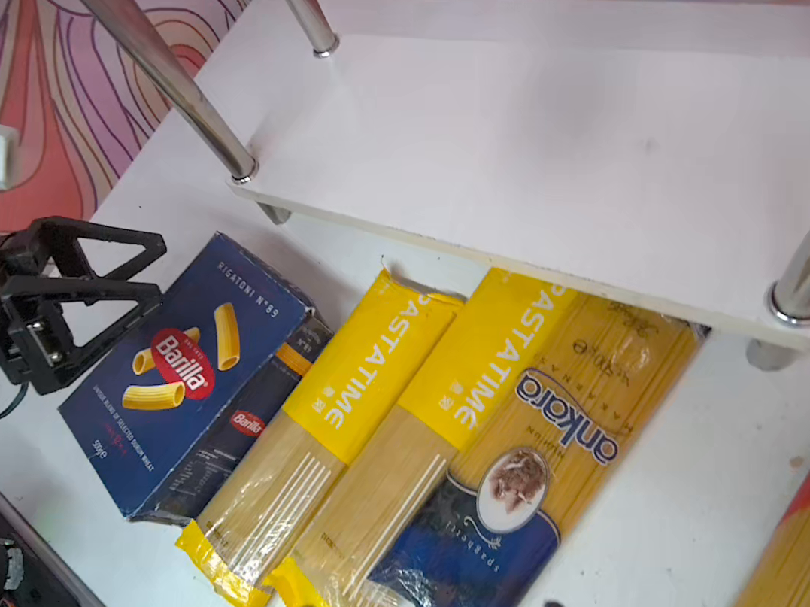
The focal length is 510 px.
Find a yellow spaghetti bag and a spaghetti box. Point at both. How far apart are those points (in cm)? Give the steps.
Yellow spaghetti bag: pixel (241, 537), depth: about 38.3 cm
Spaghetti box: pixel (171, 408), depth: about 39.8 cm
Gap across the image: about 10.8 cm
Depth gap = 39.8 - 38.3 = 1.5 cm
Distance = sqrt(gap across the image^2 + depth gap^2) = sqrt(10.8^2 + 1.5^2) = 10.9 cm
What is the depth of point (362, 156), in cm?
45.0
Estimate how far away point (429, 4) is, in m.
0.638
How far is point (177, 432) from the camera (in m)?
0.387
